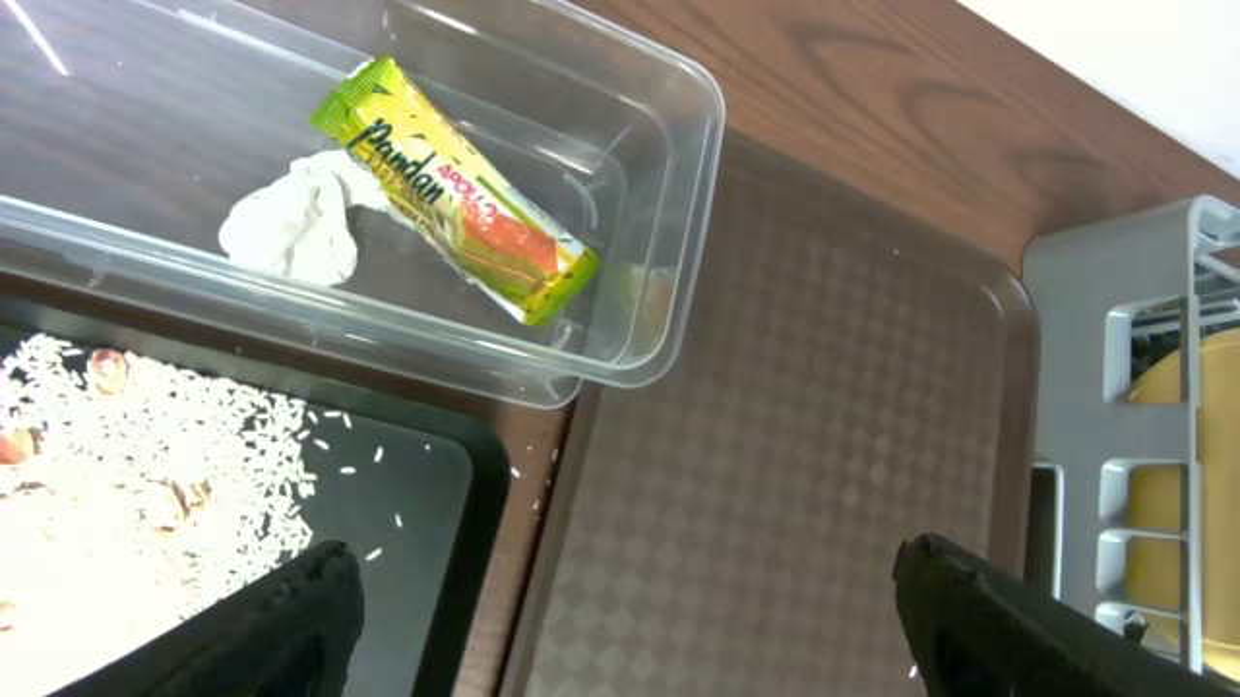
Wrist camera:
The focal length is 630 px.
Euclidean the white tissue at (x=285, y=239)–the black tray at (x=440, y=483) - 12.3 cm
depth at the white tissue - 24.7 cm
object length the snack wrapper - 13.3 cm
